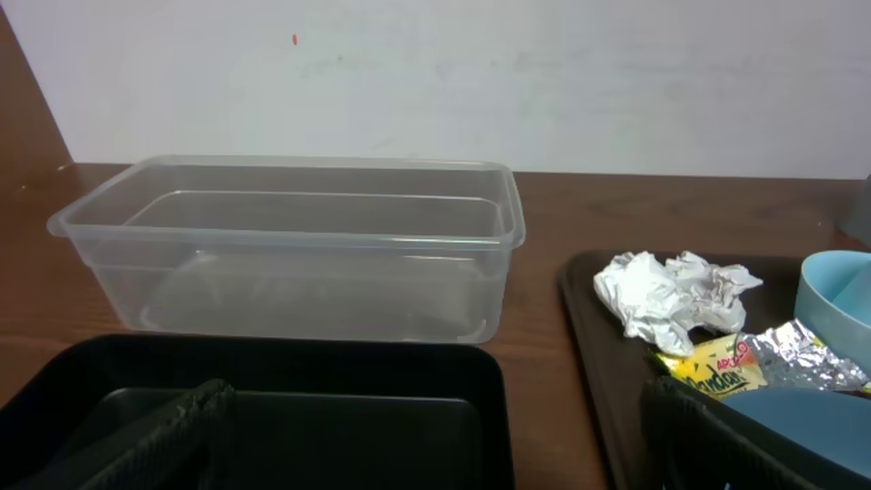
**Given the gripper's current pointing direction, how far ahead of the fingertips is the shallow black rectangular tray at (x=368, y=415)?
A. 78 millimeters
B. 131 millimeters
C. 47 millimeters**
B

**how far is the hand from the light blue cup at (x=833, y=267) at the finger tips
A. 596 millimeters
B. 879 millimeters
C. 274 millimeters
D. 404 millimeters**
D

**Does reaching the shallow black rectangular tray at (x=368, y=415) mean moving the hand left or right?
A. right
B. left**
B

